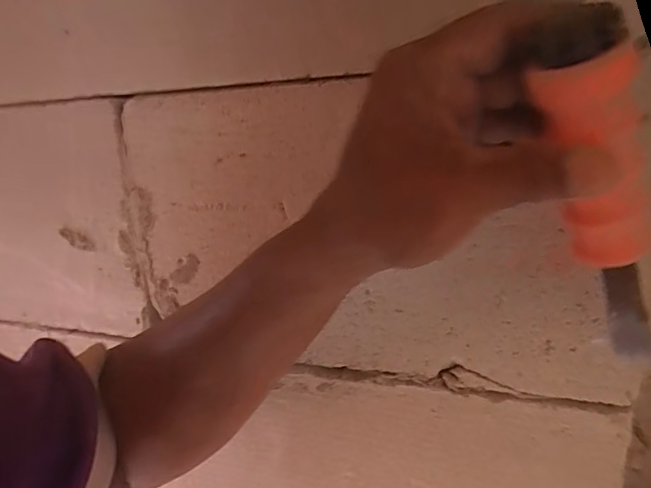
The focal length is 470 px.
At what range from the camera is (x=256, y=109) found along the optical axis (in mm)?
315

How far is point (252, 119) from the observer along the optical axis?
12.56 inches

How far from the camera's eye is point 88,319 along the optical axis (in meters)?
0.430

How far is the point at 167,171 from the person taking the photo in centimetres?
35.3

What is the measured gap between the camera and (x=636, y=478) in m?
0.303

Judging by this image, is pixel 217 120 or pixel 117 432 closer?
pixel 117 432

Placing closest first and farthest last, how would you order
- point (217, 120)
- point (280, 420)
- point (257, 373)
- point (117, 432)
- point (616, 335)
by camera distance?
1. point (616, 335)
2. point (257, 373)
3. point (117, 432)
4. point (217, 120)
5. point (280, 420)

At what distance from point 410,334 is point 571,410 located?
10.9 cm

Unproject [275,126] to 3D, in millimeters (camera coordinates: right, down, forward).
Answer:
(-33, -78, 315)

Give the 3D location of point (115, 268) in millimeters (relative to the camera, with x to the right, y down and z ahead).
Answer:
(-176, 21, 401)

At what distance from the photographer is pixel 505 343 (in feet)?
0.964

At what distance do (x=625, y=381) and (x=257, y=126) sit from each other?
278 millimetres

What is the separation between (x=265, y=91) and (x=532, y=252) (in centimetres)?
19.4

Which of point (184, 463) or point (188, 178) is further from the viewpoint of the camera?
point (188, 178)

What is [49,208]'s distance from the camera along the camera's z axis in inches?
16.21

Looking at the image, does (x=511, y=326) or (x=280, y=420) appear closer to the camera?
(x=511, y=326)

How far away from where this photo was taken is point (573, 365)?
282 mm

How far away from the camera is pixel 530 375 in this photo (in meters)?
0.293

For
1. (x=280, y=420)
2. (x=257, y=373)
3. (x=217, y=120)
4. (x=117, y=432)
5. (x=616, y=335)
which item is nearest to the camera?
(x=616, y=335)

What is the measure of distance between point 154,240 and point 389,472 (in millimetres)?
254

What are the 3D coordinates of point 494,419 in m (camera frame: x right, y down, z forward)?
(0.113, 0.118, 0.312)

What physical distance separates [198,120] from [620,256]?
0.269 metres

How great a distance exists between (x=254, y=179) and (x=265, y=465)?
239 mm
